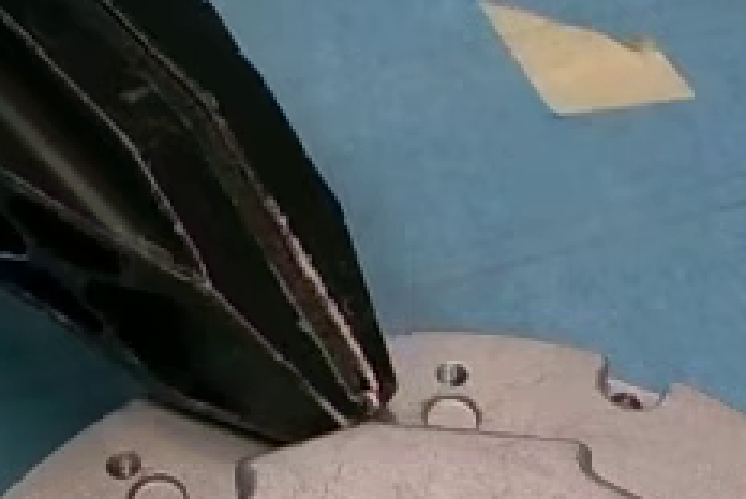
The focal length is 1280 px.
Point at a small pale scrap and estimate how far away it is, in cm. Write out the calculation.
Position in the image: (583, 72)
Endpoints: (513, 54), (691, 99)
Apparent size = √((691 − 513)² + (99 − 54)²) = 184 px
Physical size ≈ 2.7 cm
Distance from the camera = focal length × physical size / apparent size = 1280 × 2.7 / 184 = 18.8 cm
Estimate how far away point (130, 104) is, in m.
0.105
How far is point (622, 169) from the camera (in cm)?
18.2
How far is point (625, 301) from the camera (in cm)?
16.9
